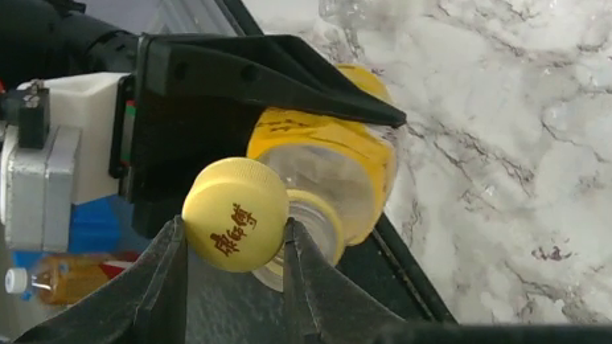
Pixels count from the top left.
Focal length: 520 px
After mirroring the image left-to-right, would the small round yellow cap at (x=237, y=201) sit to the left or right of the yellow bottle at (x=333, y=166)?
right
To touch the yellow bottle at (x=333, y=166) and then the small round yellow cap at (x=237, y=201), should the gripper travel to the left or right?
left
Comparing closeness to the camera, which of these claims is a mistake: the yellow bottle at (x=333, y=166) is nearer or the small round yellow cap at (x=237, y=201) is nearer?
the yellow bottle is nearer
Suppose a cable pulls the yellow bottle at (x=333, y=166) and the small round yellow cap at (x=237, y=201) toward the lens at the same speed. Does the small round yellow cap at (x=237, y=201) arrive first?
yes
